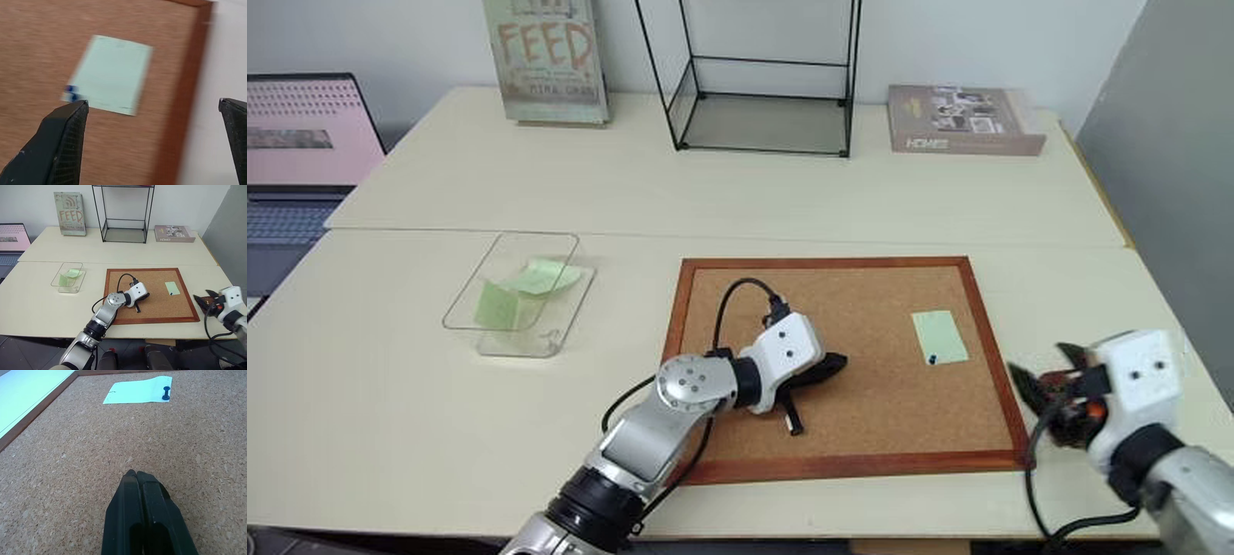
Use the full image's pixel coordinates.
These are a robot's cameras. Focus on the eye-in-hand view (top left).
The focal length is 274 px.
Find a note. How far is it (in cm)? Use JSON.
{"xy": [112, 74], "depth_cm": 21.1}
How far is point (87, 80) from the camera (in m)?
0.204
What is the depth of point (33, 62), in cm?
21.2
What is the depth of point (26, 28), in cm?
23.8
